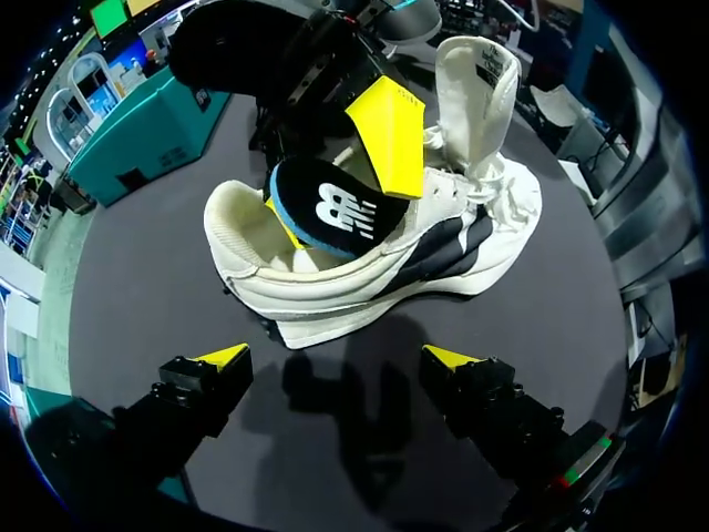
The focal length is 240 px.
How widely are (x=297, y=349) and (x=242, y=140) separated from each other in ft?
1.012

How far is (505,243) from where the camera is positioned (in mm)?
168

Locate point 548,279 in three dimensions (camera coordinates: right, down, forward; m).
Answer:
(0.221, 0.016, 0.185)

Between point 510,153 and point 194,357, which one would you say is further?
point 510,153

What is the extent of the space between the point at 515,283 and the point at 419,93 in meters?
0.356

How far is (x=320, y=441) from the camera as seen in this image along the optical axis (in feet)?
0.492

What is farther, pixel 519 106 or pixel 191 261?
pixel 519 106

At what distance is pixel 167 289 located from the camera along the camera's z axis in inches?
8.20

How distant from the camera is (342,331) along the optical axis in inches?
6.95

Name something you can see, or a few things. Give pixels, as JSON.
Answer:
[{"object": "dark insole", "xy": [330, 204]}]

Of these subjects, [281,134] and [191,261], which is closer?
[281,134]

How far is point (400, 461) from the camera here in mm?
138

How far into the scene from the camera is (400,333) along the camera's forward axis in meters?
0.182

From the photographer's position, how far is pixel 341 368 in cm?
17.4

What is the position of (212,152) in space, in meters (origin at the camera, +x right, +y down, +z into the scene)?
(-0.212, -0.177, 0.293)

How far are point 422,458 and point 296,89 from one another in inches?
10.89

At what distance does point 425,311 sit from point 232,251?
0.505 ft

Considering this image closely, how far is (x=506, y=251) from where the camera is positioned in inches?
6.60
